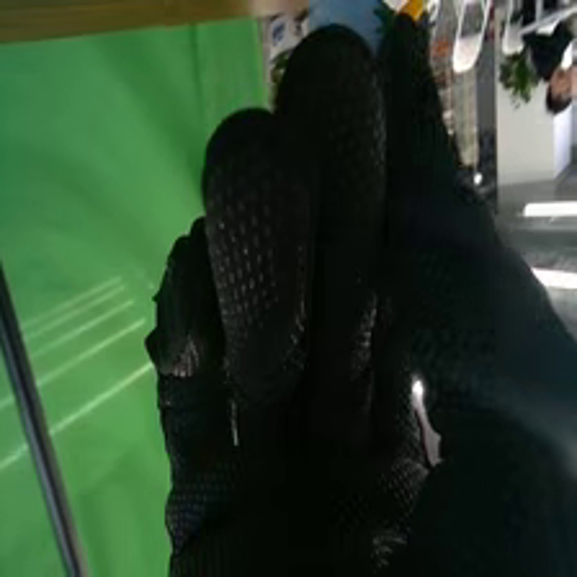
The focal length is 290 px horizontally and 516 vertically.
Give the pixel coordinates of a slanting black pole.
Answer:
(39,426)

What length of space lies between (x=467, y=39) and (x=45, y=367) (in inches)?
126.72

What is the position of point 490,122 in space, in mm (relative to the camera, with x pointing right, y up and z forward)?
(3286, 1526, 4756)

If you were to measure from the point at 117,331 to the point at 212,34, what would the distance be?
752 millimetres

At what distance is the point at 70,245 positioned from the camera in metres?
1.00

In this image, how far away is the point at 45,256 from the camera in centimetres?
96.6

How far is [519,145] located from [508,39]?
7.077 feet

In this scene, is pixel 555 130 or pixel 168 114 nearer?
pixel 168 114

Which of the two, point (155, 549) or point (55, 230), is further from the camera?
point (155, 549)

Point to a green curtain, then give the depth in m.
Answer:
[91, 168], 1.000 m

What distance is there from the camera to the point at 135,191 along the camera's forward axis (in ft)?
3.53

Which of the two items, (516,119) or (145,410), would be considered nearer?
(145,410)

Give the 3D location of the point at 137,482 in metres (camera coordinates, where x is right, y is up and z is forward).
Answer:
(-0.637, -0.458, 1.199)

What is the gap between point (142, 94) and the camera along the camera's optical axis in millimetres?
1056

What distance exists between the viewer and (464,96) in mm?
4807

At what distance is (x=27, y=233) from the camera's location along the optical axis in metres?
0.94

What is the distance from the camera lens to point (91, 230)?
40.22 inches

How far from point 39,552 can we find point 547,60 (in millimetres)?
3984

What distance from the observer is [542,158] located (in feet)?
13.81
